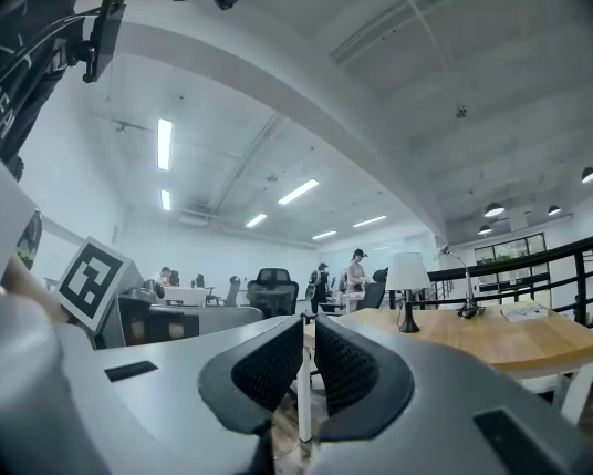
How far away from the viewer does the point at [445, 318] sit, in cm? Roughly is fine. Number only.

68

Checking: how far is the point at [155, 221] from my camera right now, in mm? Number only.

4617

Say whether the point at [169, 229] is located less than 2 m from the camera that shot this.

no

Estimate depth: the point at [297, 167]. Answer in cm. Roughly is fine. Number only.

385

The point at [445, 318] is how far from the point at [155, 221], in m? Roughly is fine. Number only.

6.79

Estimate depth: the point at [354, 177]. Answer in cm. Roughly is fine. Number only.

419

